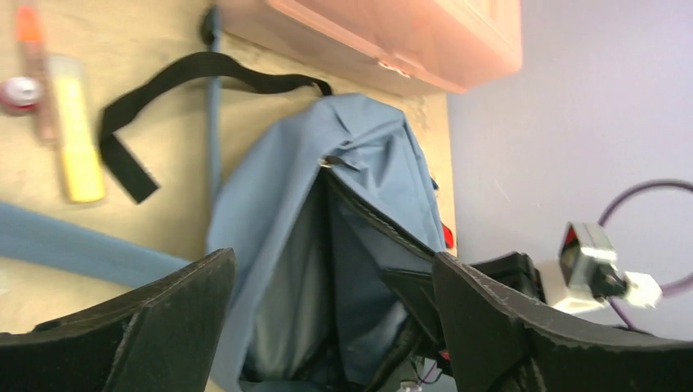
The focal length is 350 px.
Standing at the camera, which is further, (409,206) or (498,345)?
(409,206)

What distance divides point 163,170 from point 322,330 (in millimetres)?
252

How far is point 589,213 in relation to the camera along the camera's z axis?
27.68 inches

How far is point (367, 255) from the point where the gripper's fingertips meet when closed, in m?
0.215

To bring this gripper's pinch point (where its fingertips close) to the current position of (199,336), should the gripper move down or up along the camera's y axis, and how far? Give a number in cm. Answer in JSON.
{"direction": "down", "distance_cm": 2.1}

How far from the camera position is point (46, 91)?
10.83 inches

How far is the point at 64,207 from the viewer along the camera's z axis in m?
0.288

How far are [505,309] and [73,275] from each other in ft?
1.120

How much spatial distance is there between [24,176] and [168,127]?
0.121 m

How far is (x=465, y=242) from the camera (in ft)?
2.890

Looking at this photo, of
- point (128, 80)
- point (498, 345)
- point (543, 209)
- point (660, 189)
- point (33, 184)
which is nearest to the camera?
point (498, 345)

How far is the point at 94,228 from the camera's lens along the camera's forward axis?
30.3 cm

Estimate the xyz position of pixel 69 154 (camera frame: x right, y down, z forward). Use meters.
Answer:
(-0.232, -0.035, 0.287)

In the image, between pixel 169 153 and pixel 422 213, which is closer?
pixel 169 153

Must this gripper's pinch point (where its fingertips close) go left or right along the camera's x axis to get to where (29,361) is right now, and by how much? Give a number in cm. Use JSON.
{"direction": "left", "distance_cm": 4.2}

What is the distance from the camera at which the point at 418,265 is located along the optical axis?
1.036ft

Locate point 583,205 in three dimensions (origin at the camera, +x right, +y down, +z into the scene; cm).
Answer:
(47.2, 1.6, 70.9)

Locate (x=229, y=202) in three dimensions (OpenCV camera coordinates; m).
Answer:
(-0.104, 0.005, 0.299)

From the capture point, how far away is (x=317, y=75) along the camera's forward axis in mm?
509

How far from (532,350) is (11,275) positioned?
352mm

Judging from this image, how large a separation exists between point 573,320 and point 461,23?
0.394 metres

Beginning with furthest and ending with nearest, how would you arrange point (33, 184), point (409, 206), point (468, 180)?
point (468, 180) → point (409, 206) → point (33, 184)

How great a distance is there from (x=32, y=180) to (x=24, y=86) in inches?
3.16

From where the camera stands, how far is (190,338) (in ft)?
0.355

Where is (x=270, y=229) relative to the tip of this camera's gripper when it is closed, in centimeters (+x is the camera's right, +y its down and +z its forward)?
(-6.2, 0.2, 15.2)

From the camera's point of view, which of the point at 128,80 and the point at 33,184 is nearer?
the point at 33,184

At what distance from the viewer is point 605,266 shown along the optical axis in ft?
0.829
